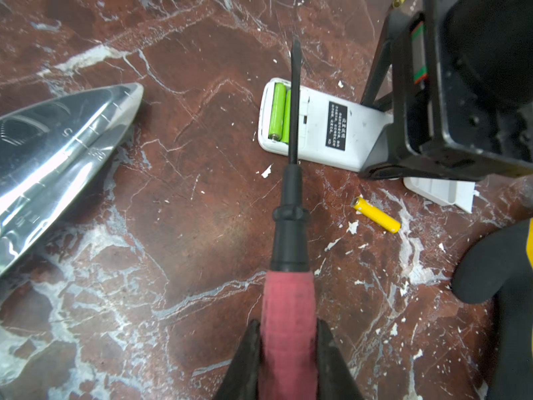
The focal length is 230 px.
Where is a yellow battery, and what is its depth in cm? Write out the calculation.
Position in the image: (360, 204)
Edge pixels: (353, 200), (399, 230)
Apparent size = sqrt((399 - 353)^2 + (230 - 200)^2) = 55 px
Physical size: about 4.6 cm
Distance = focal length * physical size / apparent size = 230 * 4.6 / 55 = 19.2 cm
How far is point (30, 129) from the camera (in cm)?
12.6
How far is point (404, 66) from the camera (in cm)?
11.7
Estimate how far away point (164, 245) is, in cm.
14.6
